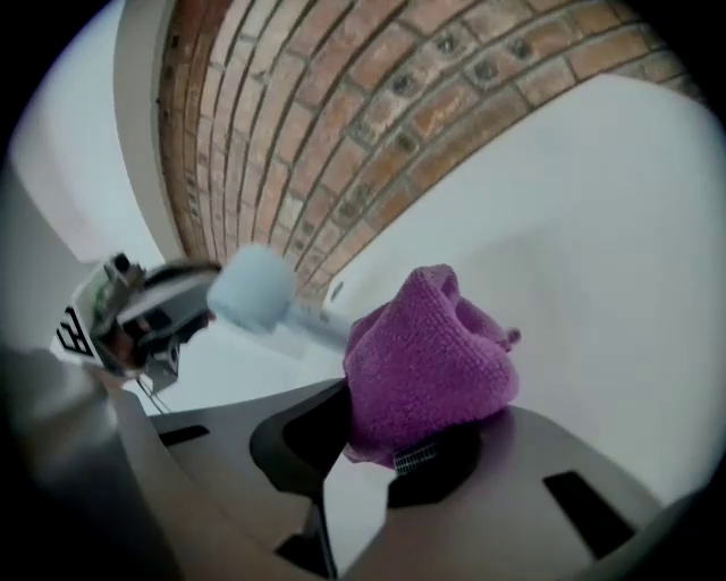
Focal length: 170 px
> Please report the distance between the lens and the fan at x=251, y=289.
4.3 in
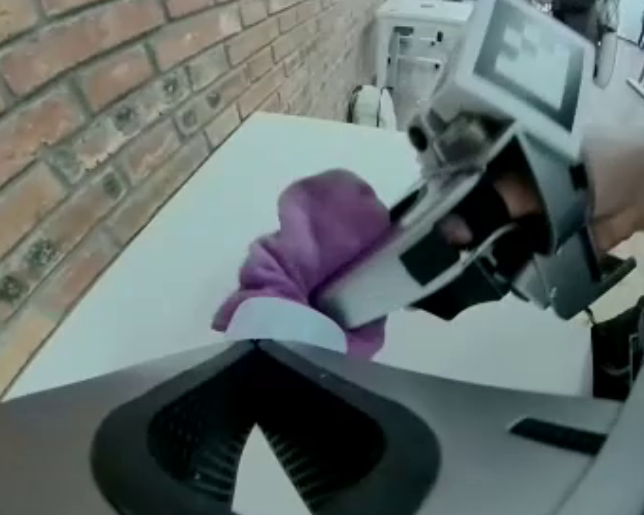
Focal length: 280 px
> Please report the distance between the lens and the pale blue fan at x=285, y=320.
5.3 in
